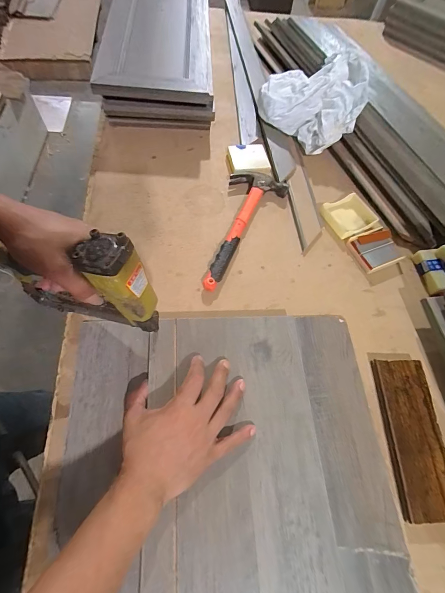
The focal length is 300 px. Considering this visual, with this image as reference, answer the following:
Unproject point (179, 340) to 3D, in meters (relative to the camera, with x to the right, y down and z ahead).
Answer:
(-0.055, 0.057, 0.386)

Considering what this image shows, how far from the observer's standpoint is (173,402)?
313 mm

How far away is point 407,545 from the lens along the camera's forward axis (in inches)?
12.92

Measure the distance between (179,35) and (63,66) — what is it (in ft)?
5.543

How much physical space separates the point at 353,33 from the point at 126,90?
2.397 ft

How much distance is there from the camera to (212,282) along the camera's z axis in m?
0.432

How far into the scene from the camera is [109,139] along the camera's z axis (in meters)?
0.564

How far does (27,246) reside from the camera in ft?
0.842

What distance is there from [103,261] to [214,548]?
0.295 meters

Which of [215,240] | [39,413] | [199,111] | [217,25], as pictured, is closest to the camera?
[215,240]

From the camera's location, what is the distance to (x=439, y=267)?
1.566 feet

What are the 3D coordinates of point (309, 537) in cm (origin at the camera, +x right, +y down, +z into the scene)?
(8.9, 24.7, 30.6)

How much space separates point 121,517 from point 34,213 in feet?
0.902

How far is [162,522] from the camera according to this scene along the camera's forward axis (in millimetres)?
299

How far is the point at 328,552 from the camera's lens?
302 mm

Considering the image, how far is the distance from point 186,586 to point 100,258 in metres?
0.312

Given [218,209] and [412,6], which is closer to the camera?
[218,209]

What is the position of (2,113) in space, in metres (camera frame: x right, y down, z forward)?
(-0.949, -0.790, 1.292)

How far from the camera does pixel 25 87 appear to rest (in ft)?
4.592

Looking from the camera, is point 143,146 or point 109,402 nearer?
point 109,402

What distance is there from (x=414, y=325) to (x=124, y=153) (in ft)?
1.889

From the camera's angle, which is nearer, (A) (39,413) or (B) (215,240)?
(B) (215,240)

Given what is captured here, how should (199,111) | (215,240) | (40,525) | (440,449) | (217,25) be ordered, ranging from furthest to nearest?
(217,25) → (199,111) → (215,240) → (440,449) → (40,525)
